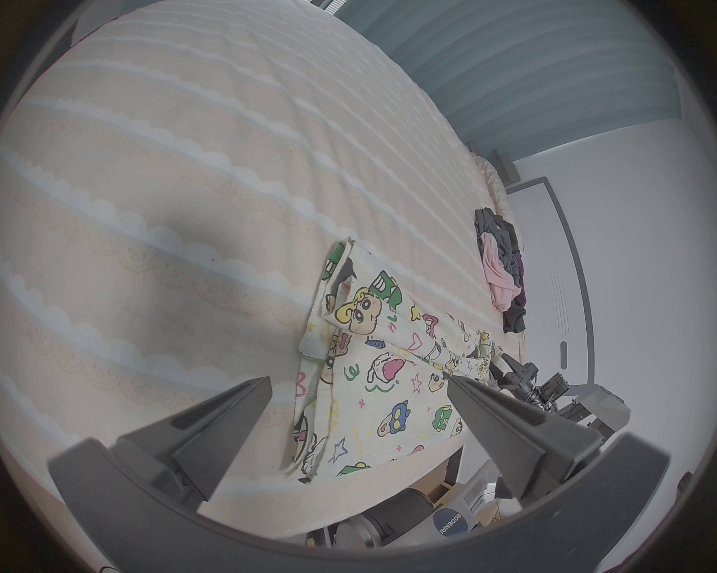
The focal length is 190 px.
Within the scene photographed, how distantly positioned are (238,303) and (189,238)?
5.8 centimetres

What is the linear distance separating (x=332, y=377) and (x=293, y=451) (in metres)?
0.07

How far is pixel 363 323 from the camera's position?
162 mm

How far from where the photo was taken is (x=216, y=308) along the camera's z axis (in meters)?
0.11

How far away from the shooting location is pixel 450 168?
1.766 ft

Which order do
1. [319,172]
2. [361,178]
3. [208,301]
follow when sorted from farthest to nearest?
[361,178]
[319,172]
[208,301]

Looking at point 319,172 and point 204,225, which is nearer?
point 204,225

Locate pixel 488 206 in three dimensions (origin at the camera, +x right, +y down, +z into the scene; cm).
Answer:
(66.4, -41.0, 82.9)

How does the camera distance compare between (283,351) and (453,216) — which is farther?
(453,216)

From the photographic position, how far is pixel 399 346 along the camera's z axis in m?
0.20

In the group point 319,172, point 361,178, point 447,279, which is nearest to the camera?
point 319,172

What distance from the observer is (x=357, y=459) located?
14.7 cm

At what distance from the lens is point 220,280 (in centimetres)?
11.7

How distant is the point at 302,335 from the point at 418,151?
47.3cm

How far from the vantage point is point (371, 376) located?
0.581 ft

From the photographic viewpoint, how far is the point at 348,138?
0.23m

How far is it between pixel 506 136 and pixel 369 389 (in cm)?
205.0

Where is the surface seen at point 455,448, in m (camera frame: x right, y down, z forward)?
(0.194, 0.323, 0.289)

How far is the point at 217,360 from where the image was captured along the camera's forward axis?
0.11 m

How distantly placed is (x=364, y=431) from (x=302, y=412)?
67 millimetres

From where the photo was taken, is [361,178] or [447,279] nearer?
[361,178]

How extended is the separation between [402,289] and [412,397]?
0.429 ft

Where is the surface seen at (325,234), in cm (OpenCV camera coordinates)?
(-3.1, -5.0, 18.2)
